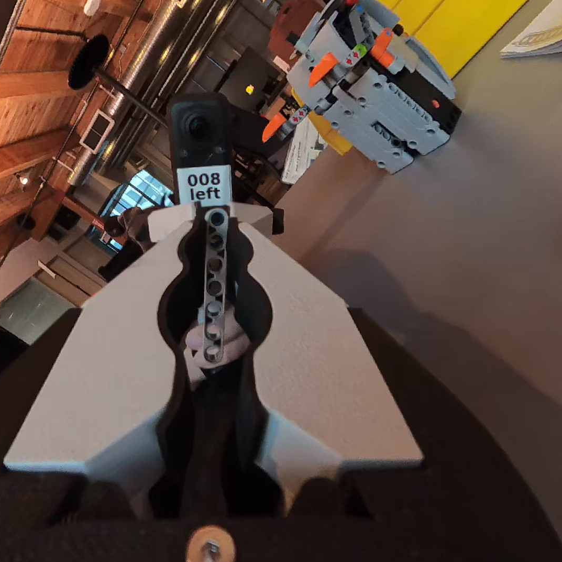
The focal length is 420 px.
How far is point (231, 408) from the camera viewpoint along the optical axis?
25.7 centimetres

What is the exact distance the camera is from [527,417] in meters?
0.137

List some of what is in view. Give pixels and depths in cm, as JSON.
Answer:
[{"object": "grey brick model", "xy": [374, 94], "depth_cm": 29.1}]

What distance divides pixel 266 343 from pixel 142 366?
0.082ft

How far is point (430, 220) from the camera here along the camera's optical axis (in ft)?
0.837

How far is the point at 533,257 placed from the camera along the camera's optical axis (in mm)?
174

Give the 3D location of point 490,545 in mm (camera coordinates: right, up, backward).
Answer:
(26, -34, -61)

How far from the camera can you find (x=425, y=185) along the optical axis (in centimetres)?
28.9

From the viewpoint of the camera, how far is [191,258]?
0.386 ft

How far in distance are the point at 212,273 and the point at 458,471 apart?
8.7cm

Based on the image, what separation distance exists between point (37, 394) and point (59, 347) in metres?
0.012

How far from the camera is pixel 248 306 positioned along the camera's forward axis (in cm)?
10.2

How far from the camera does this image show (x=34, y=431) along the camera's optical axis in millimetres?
64

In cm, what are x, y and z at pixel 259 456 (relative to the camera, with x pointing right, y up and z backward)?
(-0.5, -3.0, -7.5)
